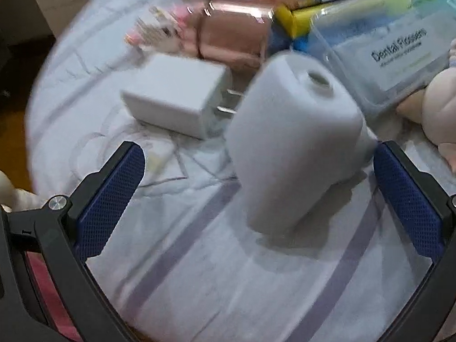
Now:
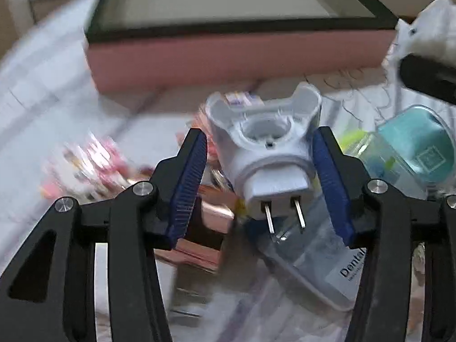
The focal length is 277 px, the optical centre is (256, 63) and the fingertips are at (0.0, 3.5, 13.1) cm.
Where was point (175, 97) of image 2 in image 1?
out of view
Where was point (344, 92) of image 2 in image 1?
out of view
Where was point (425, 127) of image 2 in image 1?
out of view
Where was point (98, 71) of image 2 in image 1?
out of view
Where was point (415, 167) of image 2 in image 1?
[447, 5]
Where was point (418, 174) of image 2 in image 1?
[450, 10]
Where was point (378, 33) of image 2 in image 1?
out of view
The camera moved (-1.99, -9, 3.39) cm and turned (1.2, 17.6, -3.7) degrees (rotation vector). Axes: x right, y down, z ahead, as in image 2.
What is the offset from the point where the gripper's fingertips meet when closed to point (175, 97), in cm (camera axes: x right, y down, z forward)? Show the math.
Same point in image 1: out of view, so can't triangulate
Depth ≈ 19.4 cm
Right of the camera ≈ -5.9 cm
Down from the camera ≈ 2.5 cm
From the fingertips = (right, down, depth) - fingertips = (-5.9, 2.5, 19.4) - (0.0, 3.5, 13.1) = (-5.9, -1.0, 6.3) cm
Is that point where the fingertips would close? no
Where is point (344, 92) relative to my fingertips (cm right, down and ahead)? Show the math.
Same point in image 1: out of view, so can't triangulate
Depth ≈ 22.1 cm
Right of the camera ≈ 7.3 cm
Down from the camera ≈ 2.4 cm
From the fingertips = (right, down, depth) - fingertips = (7.3, 2.4, 22.1) - (0.0, 3.5, 13.1) = (7.3, -1.1, 9.0) cm
Is that point where the fingertips would close? no
